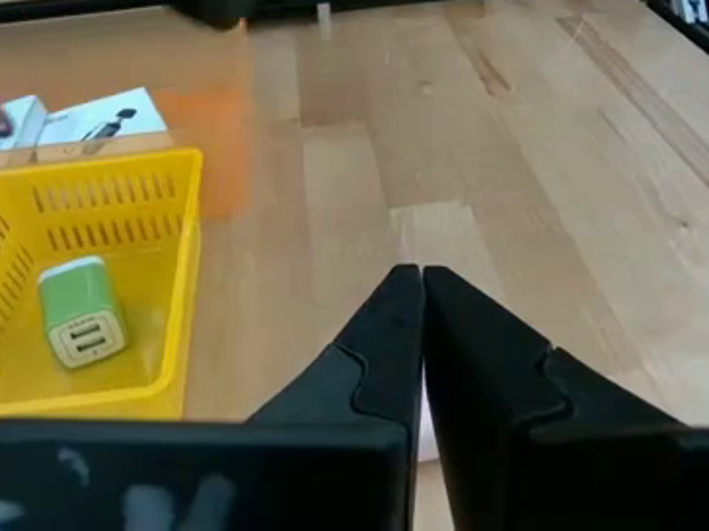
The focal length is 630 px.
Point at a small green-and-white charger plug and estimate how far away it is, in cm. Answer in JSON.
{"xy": [82, 316], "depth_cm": 27.1}
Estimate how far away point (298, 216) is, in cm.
36.4
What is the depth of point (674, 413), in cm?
25.0
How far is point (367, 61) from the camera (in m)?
0.515
